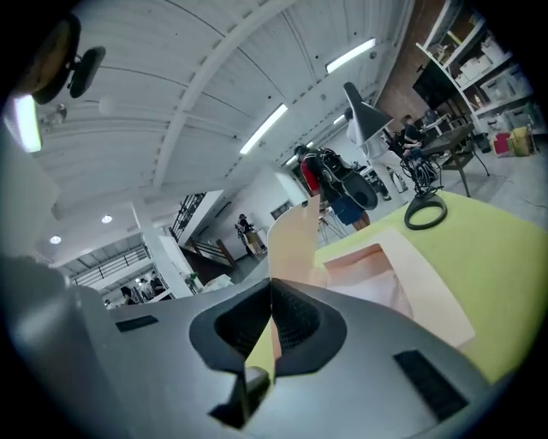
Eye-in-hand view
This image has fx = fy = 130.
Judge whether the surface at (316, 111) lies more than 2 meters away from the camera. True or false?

true

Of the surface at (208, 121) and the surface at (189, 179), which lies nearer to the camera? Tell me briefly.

That's the surface at (208, 121).

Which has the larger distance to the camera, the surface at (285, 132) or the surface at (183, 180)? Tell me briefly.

I think the surface at (285, 132).

